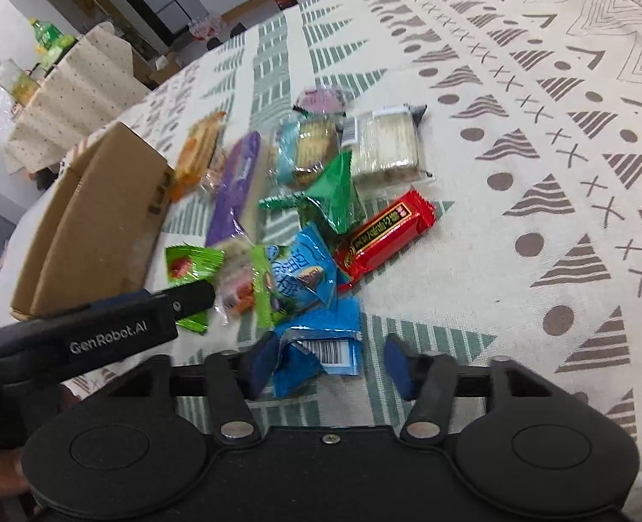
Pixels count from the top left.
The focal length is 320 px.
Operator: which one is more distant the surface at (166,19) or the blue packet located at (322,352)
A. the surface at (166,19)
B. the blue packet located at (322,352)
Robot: A. the surface at (166,19)
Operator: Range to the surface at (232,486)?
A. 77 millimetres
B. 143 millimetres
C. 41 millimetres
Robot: C. 41 millimetres
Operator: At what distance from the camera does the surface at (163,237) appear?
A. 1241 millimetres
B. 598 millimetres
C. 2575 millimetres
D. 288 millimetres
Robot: D. 288 millimetres
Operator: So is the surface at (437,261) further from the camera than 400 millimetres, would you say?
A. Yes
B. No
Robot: B. No
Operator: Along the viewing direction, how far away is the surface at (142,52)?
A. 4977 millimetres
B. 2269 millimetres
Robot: B. 2269 millimetres
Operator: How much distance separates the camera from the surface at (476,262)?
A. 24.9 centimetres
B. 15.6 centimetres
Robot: B. 15.6 centimetres
